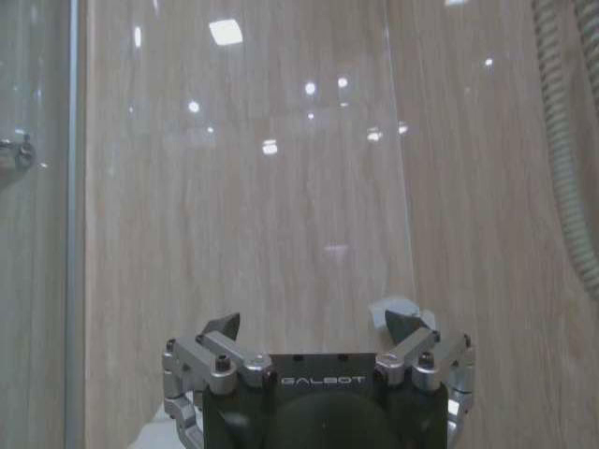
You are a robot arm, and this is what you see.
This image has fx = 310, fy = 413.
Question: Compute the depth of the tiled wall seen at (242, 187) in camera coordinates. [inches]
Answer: Approx. 37.9 in.

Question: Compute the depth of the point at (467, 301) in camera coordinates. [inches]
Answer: Approx. 20.3 in.

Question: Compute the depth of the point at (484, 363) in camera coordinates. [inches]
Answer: Approx. 18.3 in.

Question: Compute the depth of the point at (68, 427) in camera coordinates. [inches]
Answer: Approx. 33.7 in.

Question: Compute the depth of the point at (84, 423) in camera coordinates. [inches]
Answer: Approx. 33.8 in.

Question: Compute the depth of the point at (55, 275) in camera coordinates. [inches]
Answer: Approx. 35.8 in.

